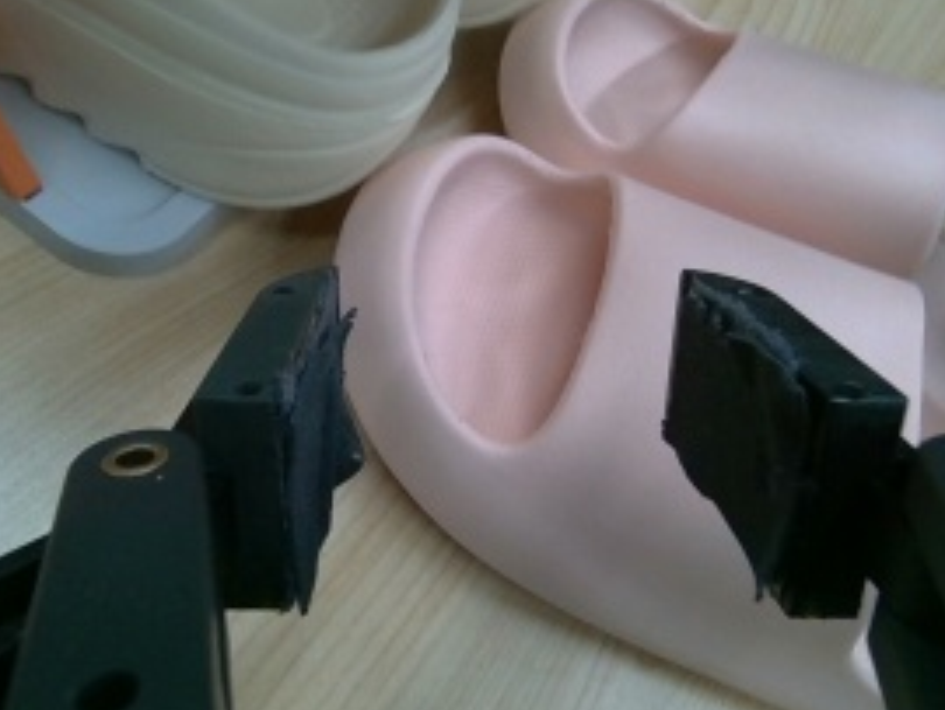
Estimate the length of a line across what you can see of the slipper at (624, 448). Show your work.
Physical span ≈ 10.7 cm
Edge pixels: (565, 610), (712, 209)
Apparent span = √((712 - 565)² + (610 - 209)²) = 427 px
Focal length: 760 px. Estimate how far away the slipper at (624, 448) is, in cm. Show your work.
Depth = focal length · physical span / apparent span = 760 · 10.7 / 427 = 19.0 cm
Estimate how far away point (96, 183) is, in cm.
18.7
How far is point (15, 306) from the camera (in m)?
0.178
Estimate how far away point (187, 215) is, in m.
0.192
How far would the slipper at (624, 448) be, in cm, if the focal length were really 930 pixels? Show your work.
Depth = focal length · physical span / apparent span = 930 · 10.7 / 427 = 23.3 cm
